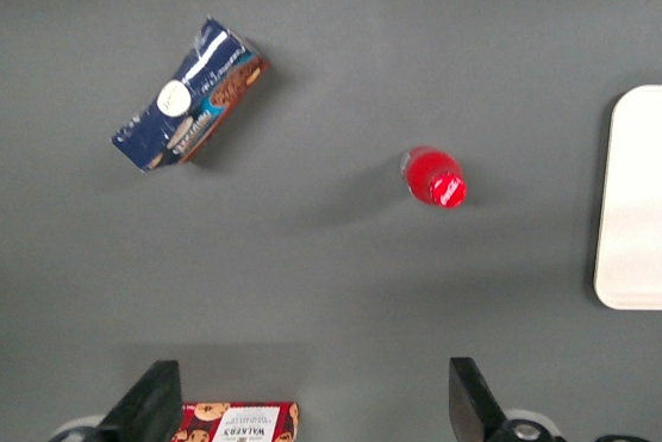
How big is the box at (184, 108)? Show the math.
True size ≈ 15.9 cm
Edge pixels: (137, 166), (241, 39)
Size in pixels = √((241 − 137)² + (166 − 39)²) = 164 px
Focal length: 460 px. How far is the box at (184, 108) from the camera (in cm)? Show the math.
Distance = focal length × true size ÷ size in pixels = 460 × 15.9 ÷ 164 = 44.6 cm
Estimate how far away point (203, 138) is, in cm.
49.4
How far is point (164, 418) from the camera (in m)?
0.14
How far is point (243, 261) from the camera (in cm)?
58.2
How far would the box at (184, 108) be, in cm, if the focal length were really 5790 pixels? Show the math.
Distance = focal length × true size ÷ size in pixels = 5790 × 15.9 ÷ 164 = 561.3 cm
